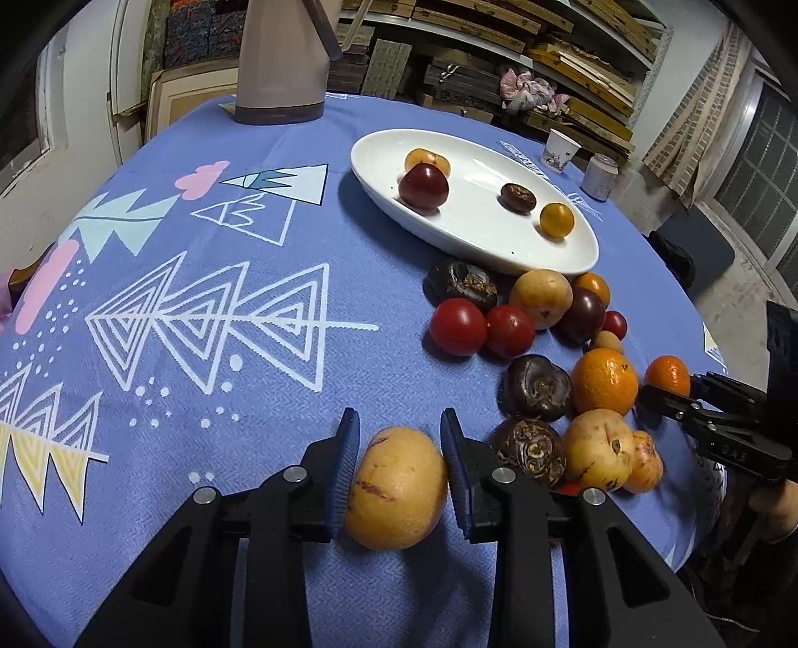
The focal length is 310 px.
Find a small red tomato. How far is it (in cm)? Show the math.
Pixel: (458, 329)
Edges: (437, 306), (479, 348)
Span in the image = sqrt((479 - 437)^2 + (348 - 306)^2) = 59 px
Actual span: about 3.1 cm
Distance = focal length * actual span / span in the image = 310 * 3.1 / 59 = 16.3 cm
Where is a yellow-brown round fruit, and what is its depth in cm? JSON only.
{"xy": [397, 496], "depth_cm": 8.6}
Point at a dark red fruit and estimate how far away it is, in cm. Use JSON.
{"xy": [425, 185], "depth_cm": 21.7}
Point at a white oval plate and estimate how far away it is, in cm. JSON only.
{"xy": [472, 228], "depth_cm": 24.6}
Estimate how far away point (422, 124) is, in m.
0.462
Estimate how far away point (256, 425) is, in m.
0.122
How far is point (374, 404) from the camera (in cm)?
14.3
